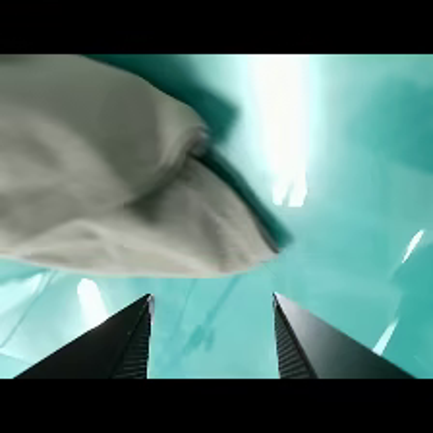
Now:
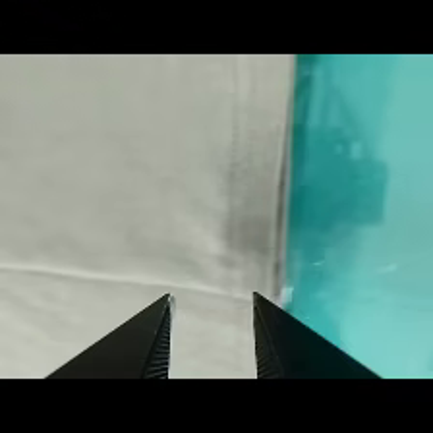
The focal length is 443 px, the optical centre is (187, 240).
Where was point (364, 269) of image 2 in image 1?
out of view
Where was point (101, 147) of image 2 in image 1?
out of view
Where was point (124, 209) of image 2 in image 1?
out of view
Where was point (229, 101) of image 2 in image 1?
out of view
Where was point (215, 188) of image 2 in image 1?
out of view
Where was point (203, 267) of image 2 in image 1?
out of view
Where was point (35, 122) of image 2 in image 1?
out of view
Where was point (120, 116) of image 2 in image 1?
out of view
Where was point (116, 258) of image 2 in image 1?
out of view
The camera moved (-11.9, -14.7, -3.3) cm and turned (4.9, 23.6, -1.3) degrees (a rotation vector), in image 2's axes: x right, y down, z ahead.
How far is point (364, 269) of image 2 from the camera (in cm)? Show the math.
In image 1: out of view, so can't triangulate
Estimated depth: about 20.7 cm
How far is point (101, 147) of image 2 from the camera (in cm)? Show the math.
In image 1: out of view, so can't triangulate
Estimated depth: about 20.1 cm
